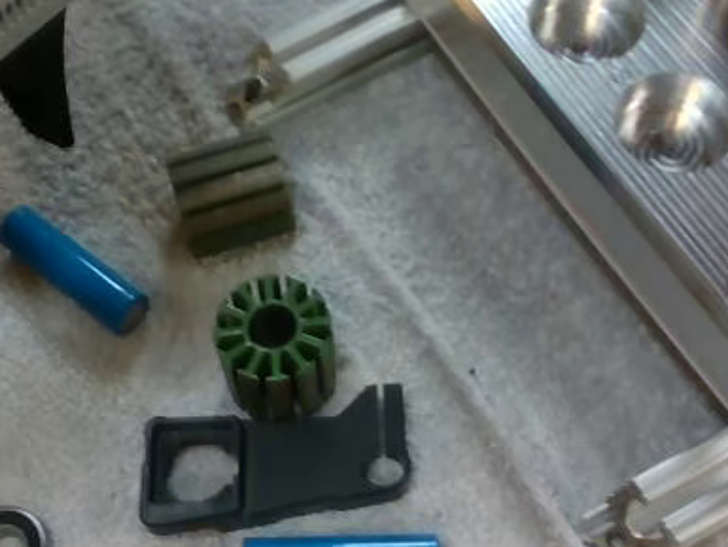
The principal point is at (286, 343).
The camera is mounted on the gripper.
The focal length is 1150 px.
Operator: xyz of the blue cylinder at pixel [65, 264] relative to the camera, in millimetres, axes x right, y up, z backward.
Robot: [-81, 30, -423]
